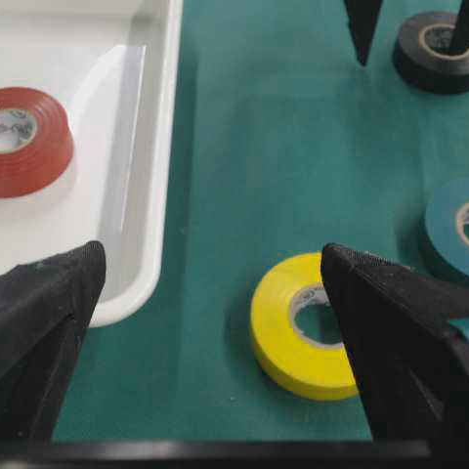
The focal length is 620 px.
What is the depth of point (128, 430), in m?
0.298
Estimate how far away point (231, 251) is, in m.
0.354
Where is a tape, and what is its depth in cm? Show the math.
Pixel: (311, 368)
Opposite edges: (276, 266), (313, 398)
Span in the image = sqrt((313 - 276)^2 + (398 - 266)^2) = 137 px
Physical span: about 6.9 cm
Distance from the camera = focal length * physical span / span in the image = 620 * 6.9 / 137 = 31.2 cm
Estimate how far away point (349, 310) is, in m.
0.145
